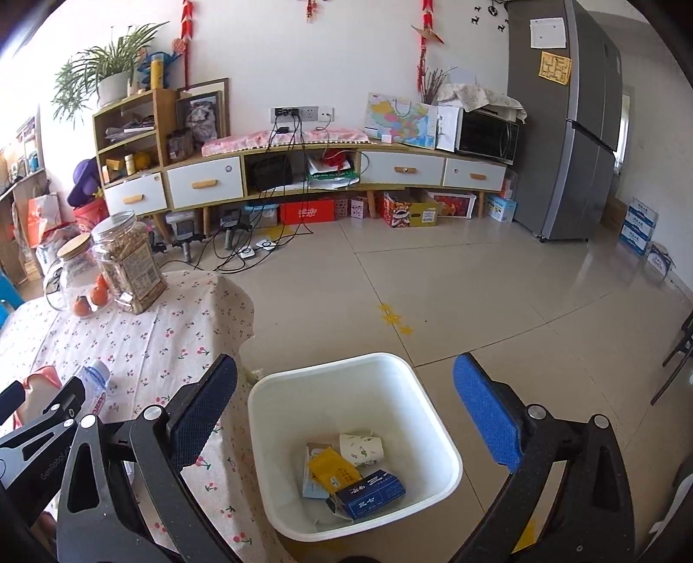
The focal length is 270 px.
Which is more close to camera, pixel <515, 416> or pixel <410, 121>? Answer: pixel <515, 416>
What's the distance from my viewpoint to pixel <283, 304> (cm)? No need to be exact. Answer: 85 centimeters
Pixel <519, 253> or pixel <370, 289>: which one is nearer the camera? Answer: pixel <370, 289>
